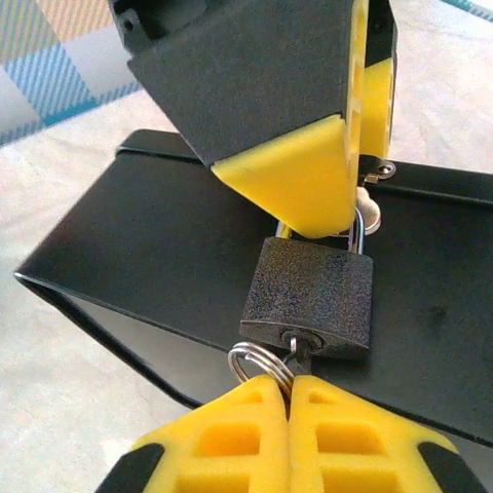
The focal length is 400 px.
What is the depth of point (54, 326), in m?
0.355
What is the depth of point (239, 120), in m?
0.094
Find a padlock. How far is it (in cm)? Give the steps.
Location: (311, 290)
Edge pixels: (253, 279), (371, 284)
Span in pixels = √((371 − 253)² + (284 − 279)²) = 118 px
Physical span ≈ 3.2 cm
Depth = focal length × physical span ÷ span in pixels = 400 × 3.2 ÷ 118 = 10.8 cm
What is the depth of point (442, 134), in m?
0.417
